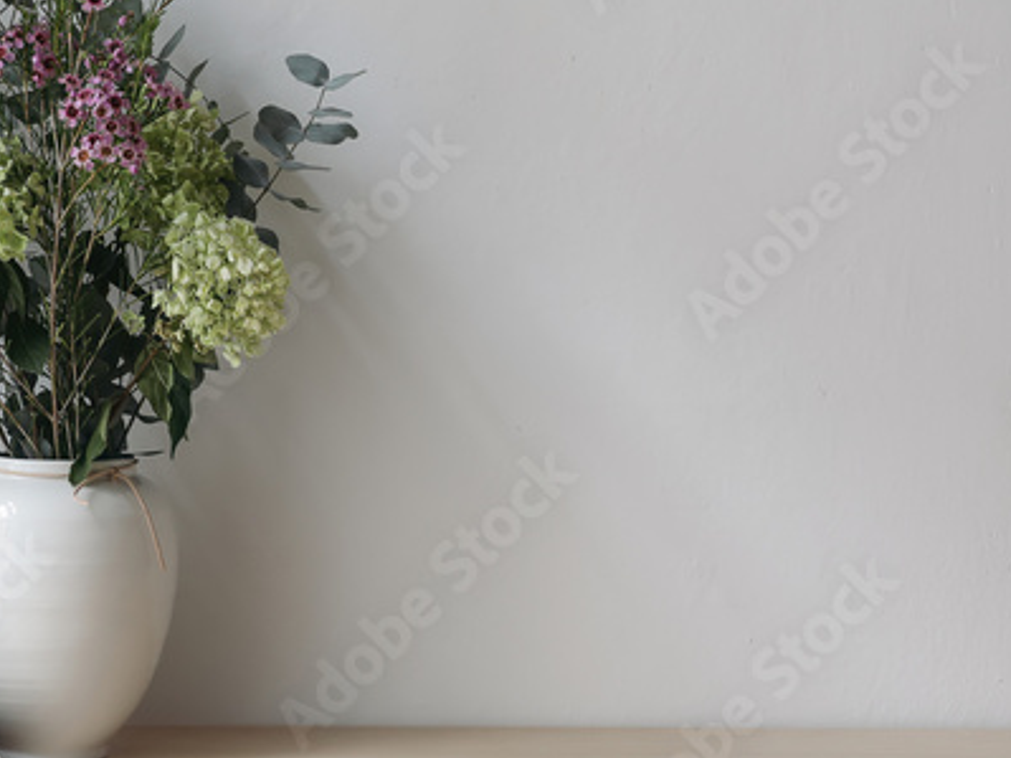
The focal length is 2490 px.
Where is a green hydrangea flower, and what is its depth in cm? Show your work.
Location: (221, 285)
Edge pixels: (186, 206), (252, 356)
Size in the image = sqrt((252 - 186)^2 + (356 - 206)^2) = 164 px
Physical size ≈ 10.2 cm
Distance = focal length * physical size / size in the image = 2490 * 10.2 / 164 = 154.9 cm
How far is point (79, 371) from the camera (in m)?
1.592
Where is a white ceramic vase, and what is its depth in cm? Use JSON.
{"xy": [51, 604], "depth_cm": 157.3}
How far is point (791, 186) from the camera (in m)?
1.750
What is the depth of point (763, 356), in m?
1.753
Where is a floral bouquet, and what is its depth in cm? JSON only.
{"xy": [39, 176], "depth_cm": 157.1}
